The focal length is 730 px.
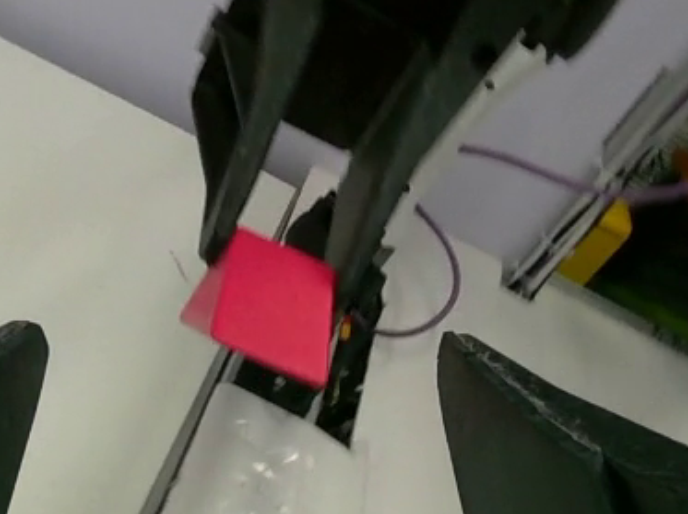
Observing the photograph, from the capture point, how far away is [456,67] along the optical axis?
19.9 centimetres

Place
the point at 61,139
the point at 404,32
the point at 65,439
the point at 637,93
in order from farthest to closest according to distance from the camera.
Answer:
the point at 637,93
the point at 61,139
the point at 65,439
the point at 404,32

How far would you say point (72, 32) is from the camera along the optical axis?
2.832ft

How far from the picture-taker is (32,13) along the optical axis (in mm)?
858

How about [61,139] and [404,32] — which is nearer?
[404,32]

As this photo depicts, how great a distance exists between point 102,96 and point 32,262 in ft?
1.013

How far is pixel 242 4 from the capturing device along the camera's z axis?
0.699 ft

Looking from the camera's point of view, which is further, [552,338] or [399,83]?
[552,338]

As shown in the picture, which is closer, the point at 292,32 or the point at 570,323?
the point at 292,32

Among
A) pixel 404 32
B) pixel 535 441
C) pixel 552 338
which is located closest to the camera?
pixel 535 441

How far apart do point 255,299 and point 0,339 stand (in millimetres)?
60

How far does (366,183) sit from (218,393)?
42.5cm

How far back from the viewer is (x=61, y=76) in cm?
83.8

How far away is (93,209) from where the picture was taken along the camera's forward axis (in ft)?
2.287

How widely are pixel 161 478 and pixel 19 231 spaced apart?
267mm

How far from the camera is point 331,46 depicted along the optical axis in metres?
0.227

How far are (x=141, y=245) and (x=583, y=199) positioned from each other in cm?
50.4

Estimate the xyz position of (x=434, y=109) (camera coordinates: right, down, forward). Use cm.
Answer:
(2.4, -4.0, 20.0)

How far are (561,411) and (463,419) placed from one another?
3.2 centimetres

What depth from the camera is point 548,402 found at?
10.5 cm

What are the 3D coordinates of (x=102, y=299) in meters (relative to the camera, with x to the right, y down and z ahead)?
(-0.212, 0.037, 0.618)

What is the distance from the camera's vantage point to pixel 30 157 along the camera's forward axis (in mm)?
708

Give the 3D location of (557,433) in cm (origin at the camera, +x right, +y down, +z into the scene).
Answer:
(2.6, 2.2, 9.3)
